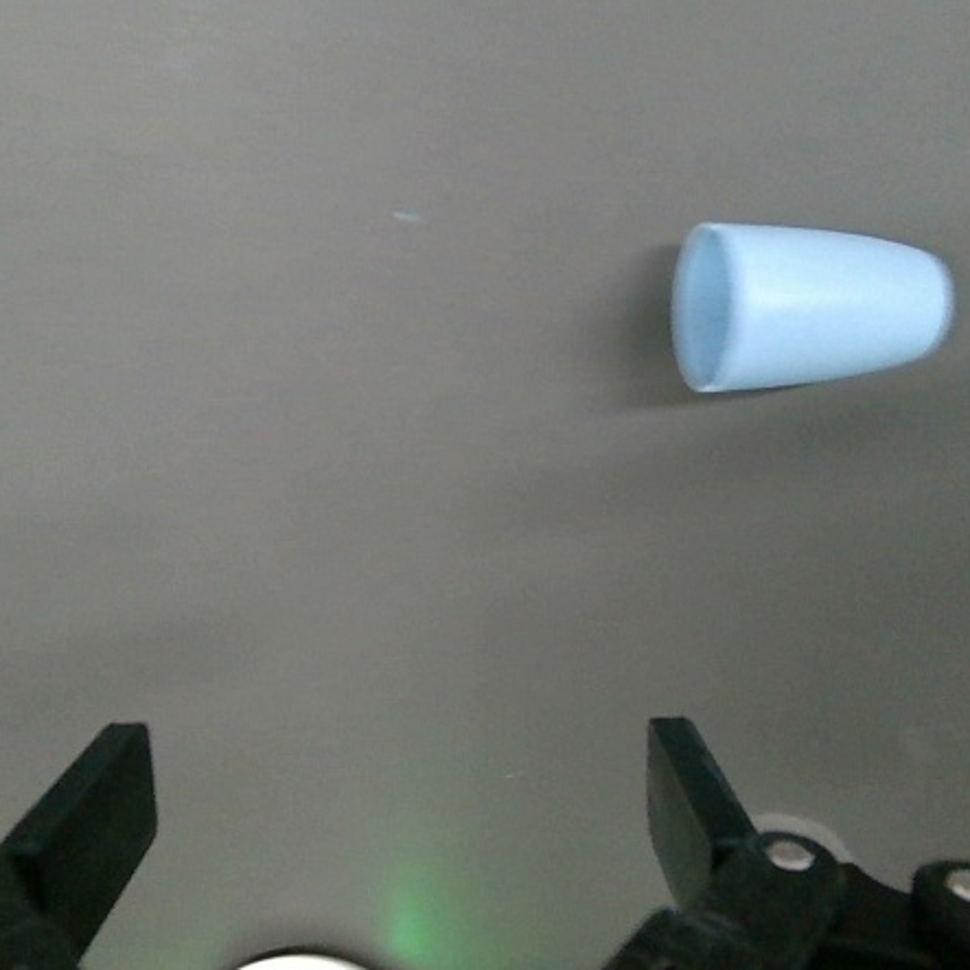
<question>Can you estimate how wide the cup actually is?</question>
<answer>6.6 cm</answer>
